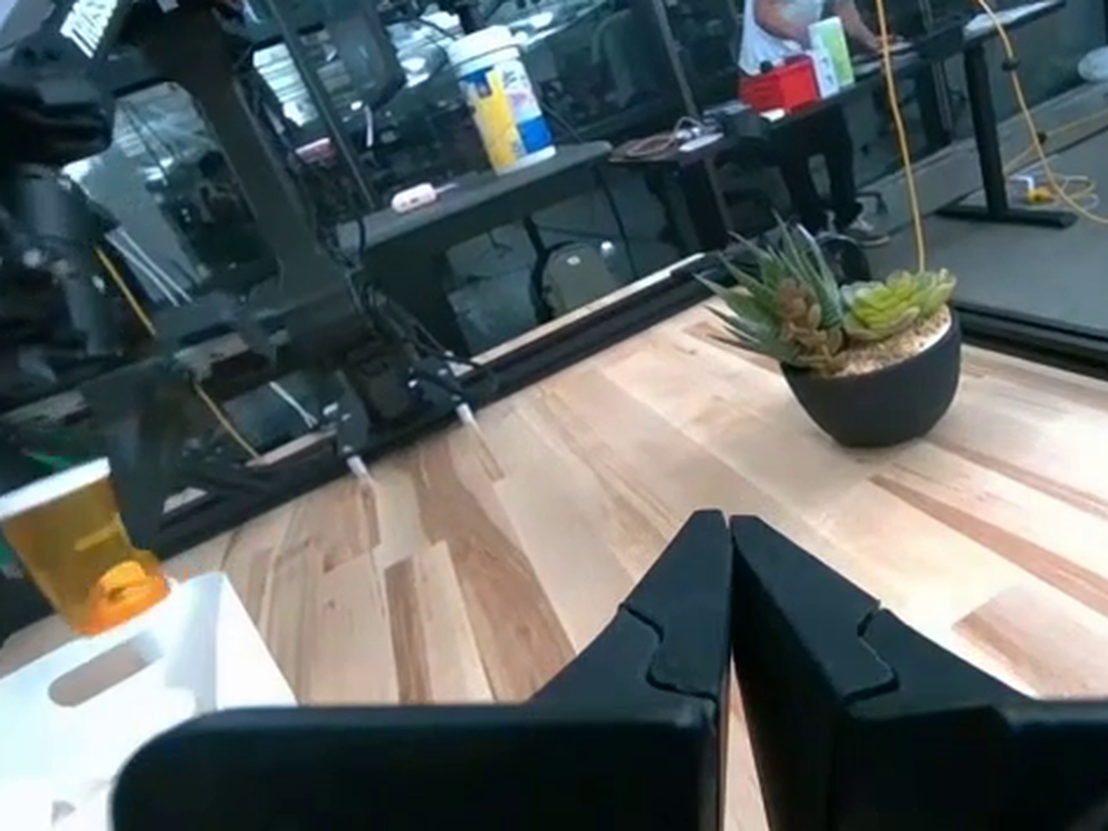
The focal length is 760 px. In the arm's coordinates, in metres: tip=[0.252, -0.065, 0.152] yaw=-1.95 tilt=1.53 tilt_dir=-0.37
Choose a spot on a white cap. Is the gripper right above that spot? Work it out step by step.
White cap: at (55, 488)
Where the gripper would land: below the picture
Offset right in the picture ~ -0.277 m
Offset up in the picture ~ 0.178 m
Picture right, in the arm's axes = (cos(yaw), sin(yaw)) = (cos(-1.95), sin(-1.95)) = (-0.370, -0.929)
Picture up, in the arm's axes = (-sin(yaw), cos(yaw)) = (0.929, -0.370)
Move = offset right * picture right + offset up * picture up = -0.277 * (-0.370, -0.929) + 0.178 * (0.929, -0.370) = (0.268, 0.191) m
New position = tip + move = (0.252, -0.065) + (0.268, 0.191) = (0.520, 0.126) m
Length of the move = sqrt(0.268**2 + 0.191**2) = 0.329 m
Lined up (within 0.02 m)? 0.329 >= 0.02, so no
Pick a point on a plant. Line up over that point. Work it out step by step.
Plant: at (804, 319)
Where the gripper would land: below the picture
Offset right in the picture ~ 0.042 m
Offset up in the picture ~ 0.303 m
Picture right, in the arm's axes = (cos(yaw), sin(yaw)) = (cos(-1.95), sin(-1.95)) = (-0.370, -0.929)
Picture up, in the arm's axes = (-sin(yaw), cos(yaw)) = (0.929, -0.370)
Move = offset right * picture right + offset up * picture up = 0.042 * (-0.370, -0.929) + 0.303 * (0.929, -0.370) = (0.266, -0.151) m
New position = tip + move = (0.252, -0.065) + (0.266, -0.151) = (0.518, -0.216) m
Length of the move = sqrt(0.266**2 + (-0.151)**2) = 0.306 m
Already lined up (within 0.02 m)? 0.306 >= 0.02, so no
